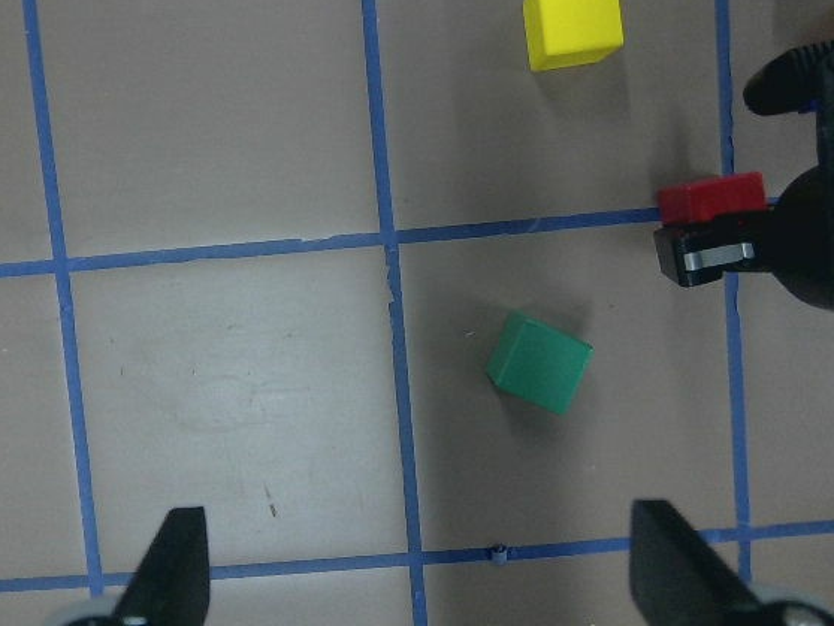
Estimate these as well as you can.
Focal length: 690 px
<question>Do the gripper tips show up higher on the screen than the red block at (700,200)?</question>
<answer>No.</answer>
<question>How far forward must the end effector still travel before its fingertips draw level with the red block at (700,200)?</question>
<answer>About 290mm along the axis.</answer>
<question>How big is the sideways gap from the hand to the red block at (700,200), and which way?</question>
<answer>Just about 201mm to the right.</answer>
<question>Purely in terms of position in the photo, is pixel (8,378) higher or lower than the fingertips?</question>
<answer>Pixel (8,378) is higher in the photo.</answer>
